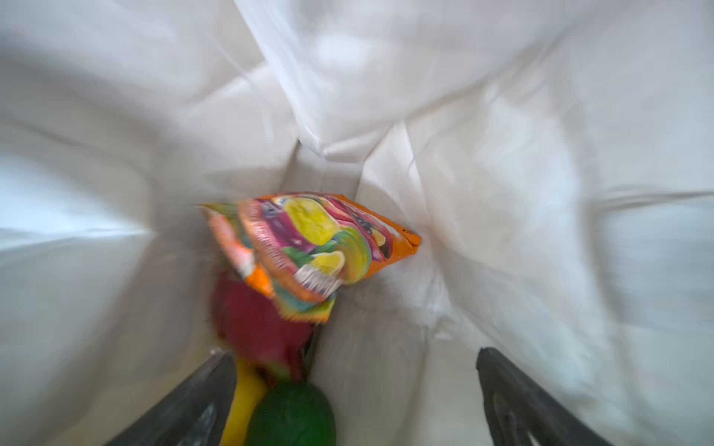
The vertical direction in the picture that takes the orange packet at (x=321, y=247) to the pink dragon fruit at (x=259, y=323) is down.
With respect to the fingertips, the dark green fruit at (x=294, y=412) shows up on the left side of the frame.
Compared with the jaws, the pink dragon fruit at (x=259, y=323) is further to the left in the image.
The orange packet at (x=321, y=247) is out of line with the gripper, and to fix that it must be moved in the image to the right.
In this shot, the vertical image direction of the dark green fruit at (x=294, y=412) with respect to the pink dragon fruit at (x=259, y=323) is down.
